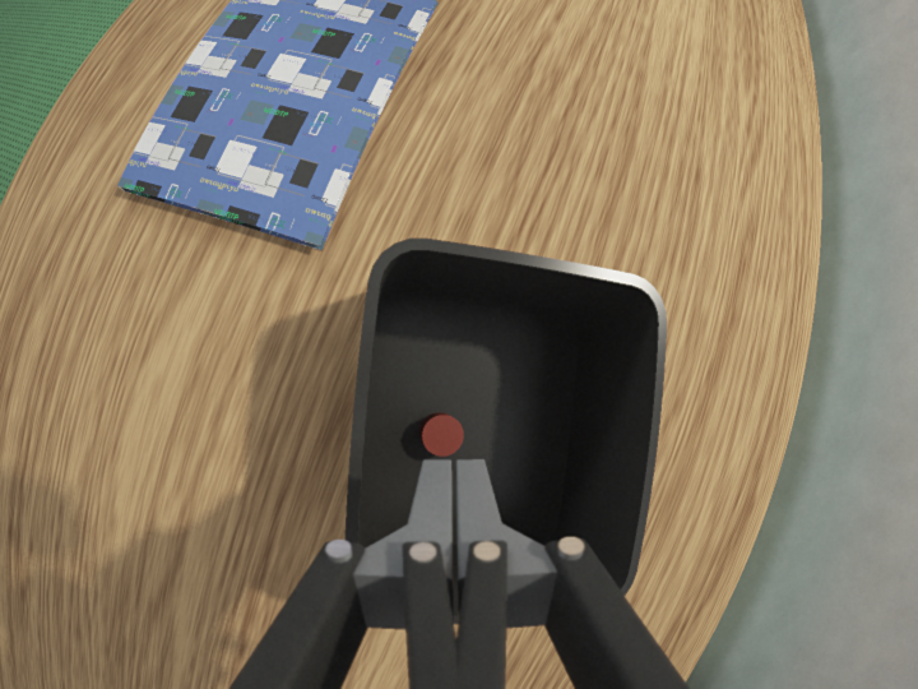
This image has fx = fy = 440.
My fingers reach the book at (276,111) once I move 9 centimetres to the left, 12 centimetres up and 13 centimetres forward.
The along-axis distance from the fingertips to the spot at (94,174) works out to 12 centimetres.
The lateral move that lines the hand up with the bin at (515,392) is 3 centimetres to the right.
Pointing the fingers straight at the spot at (161,542) calls for a shift of 15 centimetres to the left and 9 centimetres down.
In camera coordinates, the cap at (441,434) has a depth of 19 centimetres.
For the fingers to point right at the spot at (94,174), the wrist-cam view says move up.
The axial distance from the jaws to the bin at (515,392) is 10 centimetres.
